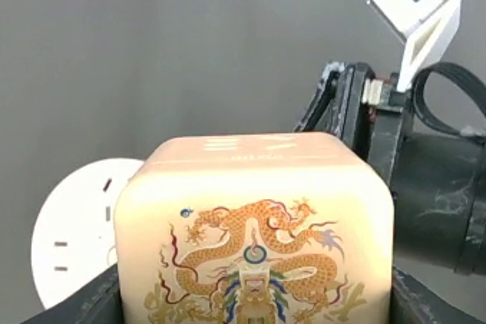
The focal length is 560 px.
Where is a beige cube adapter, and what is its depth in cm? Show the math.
Position in the image: (254, 238)
Edges: (120, 284), (391, 272)
Size in pixels = sqrt((391 - 120)^2 + (284 - 272)^2) = 271 px
True size ≈ 5.6 cm
Depth = focal length * true size / size in pixels = 560 * 5.6 / 271 = 11.6 cm
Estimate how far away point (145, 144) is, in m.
0.347
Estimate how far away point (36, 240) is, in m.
0.298
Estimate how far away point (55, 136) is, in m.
0.344
